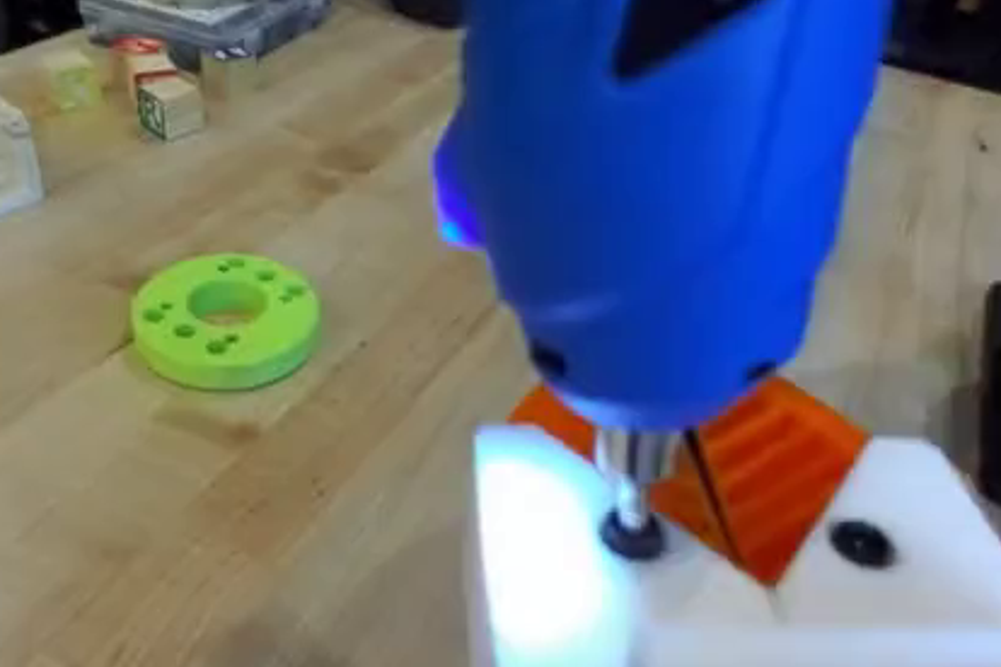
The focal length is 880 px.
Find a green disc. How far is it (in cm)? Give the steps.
Location: (223, 310)
Endpoints: (131, 322), (317, 322)
Span in pixels = 317 - 131 = 186 px
Physical span ≈ 8.6 cm
Distance = focal length * physical span / span in pixels = 880 * 8.6 / 186 = 40.7 cm
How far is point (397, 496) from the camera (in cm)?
36.6
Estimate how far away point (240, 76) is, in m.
0.645
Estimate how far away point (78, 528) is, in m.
0.337
